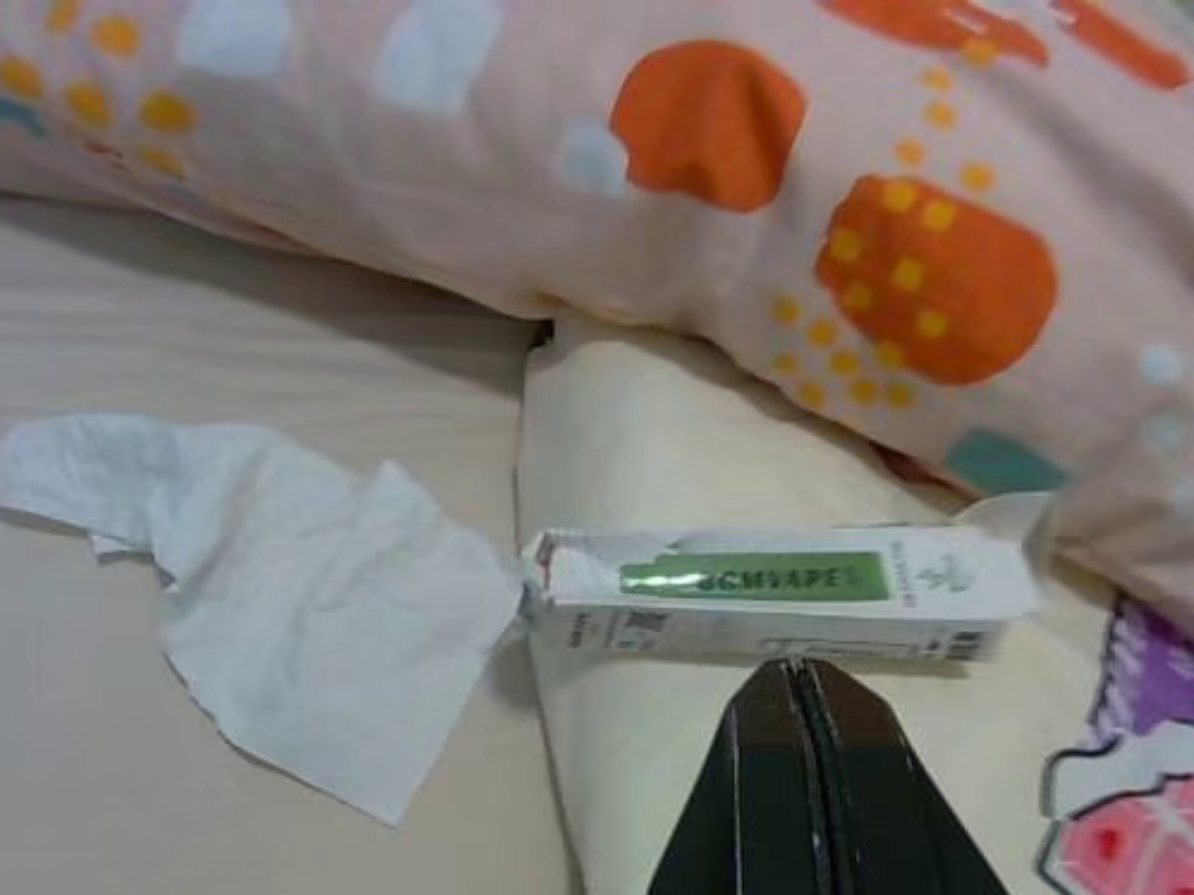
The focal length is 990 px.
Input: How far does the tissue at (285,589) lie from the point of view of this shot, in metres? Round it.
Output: 0.30 metres.
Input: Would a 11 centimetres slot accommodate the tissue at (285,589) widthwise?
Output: Yep.
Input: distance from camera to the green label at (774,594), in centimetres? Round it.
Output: 27 centimetres.
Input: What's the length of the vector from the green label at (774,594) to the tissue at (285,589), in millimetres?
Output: 148 millimetres.
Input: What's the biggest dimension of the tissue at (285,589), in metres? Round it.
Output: 0.17 metres.
